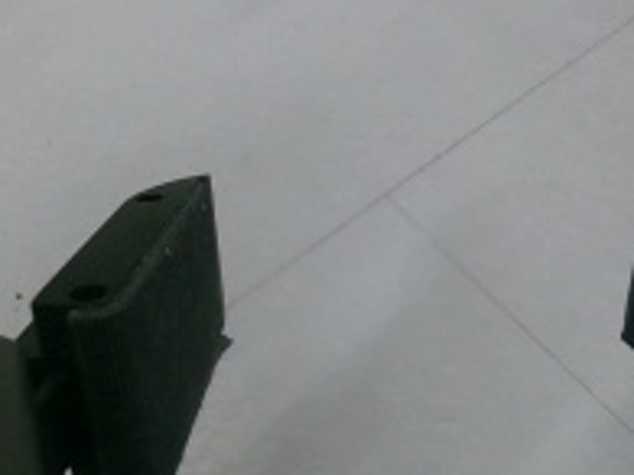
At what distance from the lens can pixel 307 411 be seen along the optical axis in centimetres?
14.3

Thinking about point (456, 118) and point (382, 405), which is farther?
point (456, 118)

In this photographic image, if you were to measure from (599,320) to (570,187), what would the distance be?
3.6 cm

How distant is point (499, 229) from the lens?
0.165 metres

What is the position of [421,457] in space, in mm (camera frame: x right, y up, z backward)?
(21, -44, -138)

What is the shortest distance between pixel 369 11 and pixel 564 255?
0.090m

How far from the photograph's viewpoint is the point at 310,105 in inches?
7.30

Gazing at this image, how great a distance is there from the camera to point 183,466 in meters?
0.138

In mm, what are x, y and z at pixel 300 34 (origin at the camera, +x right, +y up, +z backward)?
(-4, 55, -199)

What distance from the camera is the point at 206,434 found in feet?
0.462

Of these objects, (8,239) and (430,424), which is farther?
(8,239)

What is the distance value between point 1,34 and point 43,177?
0.163ft

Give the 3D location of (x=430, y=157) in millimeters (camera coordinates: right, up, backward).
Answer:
(29, 20, -177)

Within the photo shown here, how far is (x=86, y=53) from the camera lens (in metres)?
0.195

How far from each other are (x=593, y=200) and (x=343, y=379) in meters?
0.077

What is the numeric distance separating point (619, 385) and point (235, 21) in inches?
5.41

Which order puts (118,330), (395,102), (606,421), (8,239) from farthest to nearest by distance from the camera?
1. (395,102)
2. (8,239)
3. (606,421)
4. (118,330)

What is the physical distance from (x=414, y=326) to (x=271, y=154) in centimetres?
5.7

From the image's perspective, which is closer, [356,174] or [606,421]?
[606,421]

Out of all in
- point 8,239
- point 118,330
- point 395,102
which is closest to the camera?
point 118,330

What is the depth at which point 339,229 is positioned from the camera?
6.53 inches

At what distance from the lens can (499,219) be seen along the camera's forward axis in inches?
6.57

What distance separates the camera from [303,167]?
0.175m
